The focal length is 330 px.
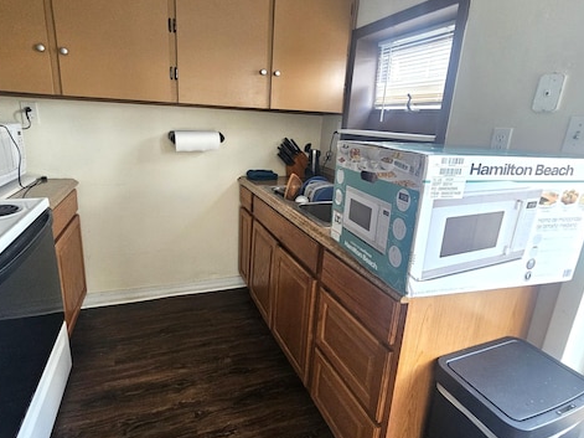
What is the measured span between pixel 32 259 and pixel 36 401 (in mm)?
516

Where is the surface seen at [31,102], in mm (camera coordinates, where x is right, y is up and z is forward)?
(-1514, 677, 1830)

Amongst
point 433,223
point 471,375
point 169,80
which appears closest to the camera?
point 433,223

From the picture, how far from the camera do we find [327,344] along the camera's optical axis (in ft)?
4.49

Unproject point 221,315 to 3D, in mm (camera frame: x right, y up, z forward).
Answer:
(-491, -658, 2260)

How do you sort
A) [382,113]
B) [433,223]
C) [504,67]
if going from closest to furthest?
[433,223], [504,67], [382,113]

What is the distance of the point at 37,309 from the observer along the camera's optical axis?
3.91 feet

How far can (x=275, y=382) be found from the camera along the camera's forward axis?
173 cm

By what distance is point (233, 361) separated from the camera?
1.85 m

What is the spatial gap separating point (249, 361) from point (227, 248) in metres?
0.96

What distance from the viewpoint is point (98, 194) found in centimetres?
211

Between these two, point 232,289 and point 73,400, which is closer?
point 73,400

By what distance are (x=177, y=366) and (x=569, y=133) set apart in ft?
6.51

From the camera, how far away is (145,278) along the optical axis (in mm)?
2380

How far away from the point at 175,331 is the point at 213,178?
1065mm

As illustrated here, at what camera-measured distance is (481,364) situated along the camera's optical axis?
1.06 metres

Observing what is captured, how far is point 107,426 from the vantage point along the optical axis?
56.1 inches

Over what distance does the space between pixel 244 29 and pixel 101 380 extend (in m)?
2.06

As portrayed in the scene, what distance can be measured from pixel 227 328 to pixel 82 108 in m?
1.64

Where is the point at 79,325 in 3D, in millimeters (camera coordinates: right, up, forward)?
(-1341, -669, 2046)

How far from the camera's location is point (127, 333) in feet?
6.60

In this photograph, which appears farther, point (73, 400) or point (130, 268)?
point (130, 268)

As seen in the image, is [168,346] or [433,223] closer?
[433,223]
